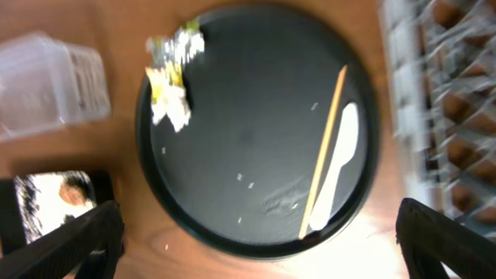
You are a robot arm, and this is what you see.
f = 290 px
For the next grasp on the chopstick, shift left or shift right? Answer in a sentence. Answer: In this image, the chopstick sits on the gripper's right.
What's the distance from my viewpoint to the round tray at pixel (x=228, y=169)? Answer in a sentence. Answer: Seen from the camera, the round tray lies at a depth of 427 mm.
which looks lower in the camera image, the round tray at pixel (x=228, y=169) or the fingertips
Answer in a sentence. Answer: The fingertips are lower in the camera image.
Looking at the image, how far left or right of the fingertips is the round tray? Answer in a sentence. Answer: Lining my fingers up with the round tray takes a sideways move of 49 mm left.
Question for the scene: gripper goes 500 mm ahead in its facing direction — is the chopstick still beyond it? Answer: No
